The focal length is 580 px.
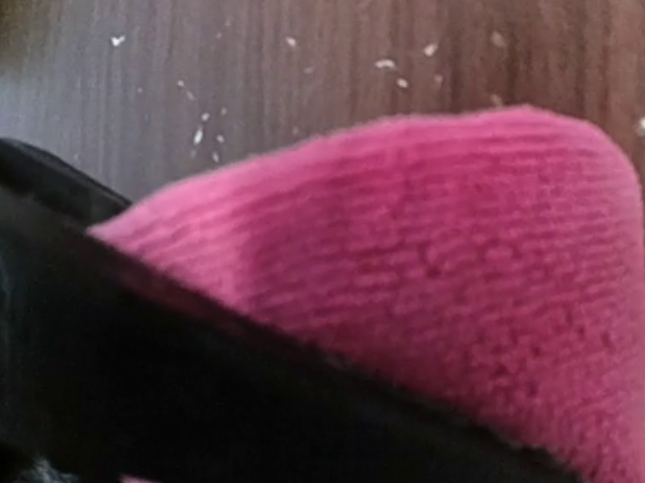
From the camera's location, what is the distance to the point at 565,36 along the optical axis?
8.1 cm

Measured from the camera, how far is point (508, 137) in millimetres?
69

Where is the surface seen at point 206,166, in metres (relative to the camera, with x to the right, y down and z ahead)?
(-0.027, -0.018, 0.134)

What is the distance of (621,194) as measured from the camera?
0.237 feet

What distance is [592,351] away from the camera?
0.068 metres

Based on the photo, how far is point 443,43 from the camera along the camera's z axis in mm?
95

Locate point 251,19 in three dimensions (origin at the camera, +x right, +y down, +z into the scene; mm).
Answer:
(-17, -51, 125)

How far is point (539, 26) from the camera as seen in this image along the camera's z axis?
0.084m

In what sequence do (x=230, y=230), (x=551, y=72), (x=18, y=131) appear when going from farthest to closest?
(x=18, y=131), (x=551, y=72), (x=230, y=230)

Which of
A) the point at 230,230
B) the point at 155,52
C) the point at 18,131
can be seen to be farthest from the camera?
the point at 18,131

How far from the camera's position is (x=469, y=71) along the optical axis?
0.092 m

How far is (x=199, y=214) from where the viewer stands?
6.1 cm

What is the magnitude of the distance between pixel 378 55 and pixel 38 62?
0.530 feet

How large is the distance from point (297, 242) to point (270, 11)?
0.079 meters

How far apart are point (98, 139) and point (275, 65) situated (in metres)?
0.076

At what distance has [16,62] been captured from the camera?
22.0 centimetres

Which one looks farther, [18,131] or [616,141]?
[18,131]

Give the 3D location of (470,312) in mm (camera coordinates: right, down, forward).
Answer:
(17, 8, 65)

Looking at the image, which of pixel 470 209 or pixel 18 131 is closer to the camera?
pixel 470 209

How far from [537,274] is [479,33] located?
46mm

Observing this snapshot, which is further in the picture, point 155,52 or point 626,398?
point 155,52

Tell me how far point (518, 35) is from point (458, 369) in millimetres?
56
